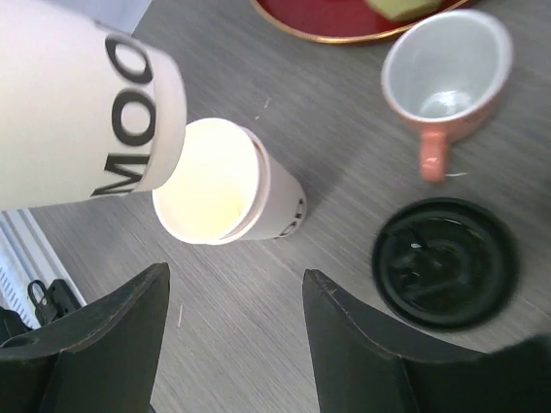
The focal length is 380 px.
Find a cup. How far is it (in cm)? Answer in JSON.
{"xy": [227, 193], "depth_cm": 35.1}
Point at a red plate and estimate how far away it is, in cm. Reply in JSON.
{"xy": [329, 21], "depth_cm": 35.6}
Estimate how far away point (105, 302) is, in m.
0.10
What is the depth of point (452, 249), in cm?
23.4
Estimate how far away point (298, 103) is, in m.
0.37
